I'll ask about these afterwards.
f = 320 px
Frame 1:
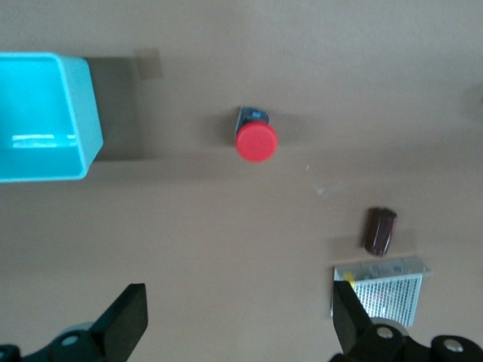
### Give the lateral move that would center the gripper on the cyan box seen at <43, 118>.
left: 21.8 cm

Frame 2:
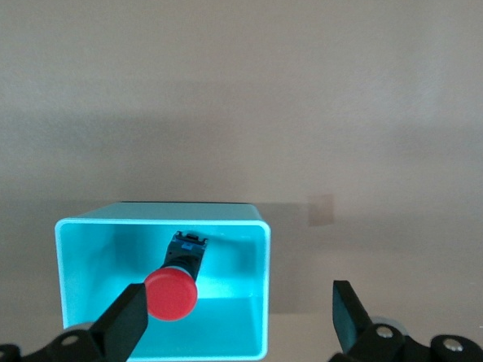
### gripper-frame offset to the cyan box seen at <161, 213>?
left: 6.4 cm, up: 2.4 cm, forward: 7.2 cm

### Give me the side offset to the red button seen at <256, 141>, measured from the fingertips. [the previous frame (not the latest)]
right: 0.6 cm

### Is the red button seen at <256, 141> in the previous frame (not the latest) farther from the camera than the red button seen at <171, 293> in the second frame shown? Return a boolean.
true

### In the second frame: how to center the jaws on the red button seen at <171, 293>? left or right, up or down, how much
left: 4.9 cm, down: 2.3 cm

